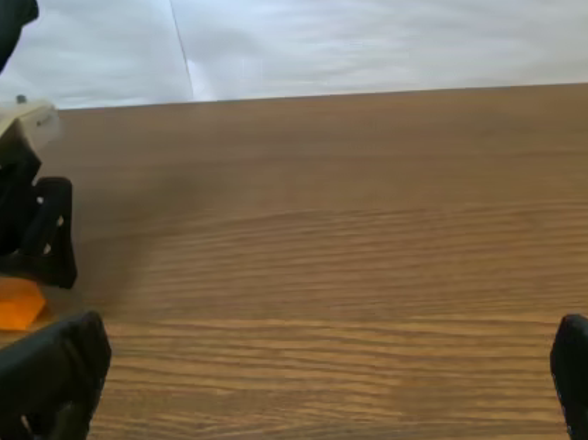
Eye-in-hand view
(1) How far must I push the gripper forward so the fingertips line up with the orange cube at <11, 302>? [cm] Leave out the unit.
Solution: 17.1
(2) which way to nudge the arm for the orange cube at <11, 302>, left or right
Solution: left
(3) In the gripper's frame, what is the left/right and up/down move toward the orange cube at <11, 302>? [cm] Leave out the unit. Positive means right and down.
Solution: [-22.5, 14.4]
